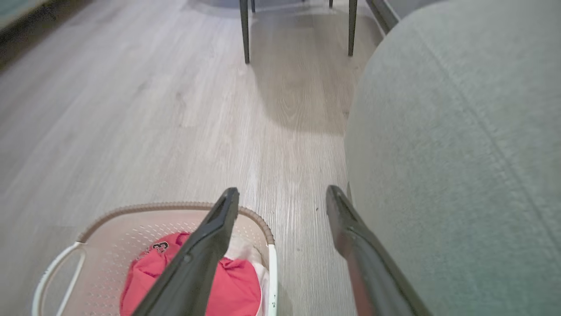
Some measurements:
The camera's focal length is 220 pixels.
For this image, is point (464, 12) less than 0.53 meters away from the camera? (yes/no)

yes

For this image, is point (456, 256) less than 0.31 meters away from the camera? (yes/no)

yes

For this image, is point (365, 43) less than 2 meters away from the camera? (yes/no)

yes

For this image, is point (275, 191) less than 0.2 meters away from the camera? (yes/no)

no

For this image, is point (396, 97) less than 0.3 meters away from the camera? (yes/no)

yes

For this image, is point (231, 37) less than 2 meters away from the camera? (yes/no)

yes

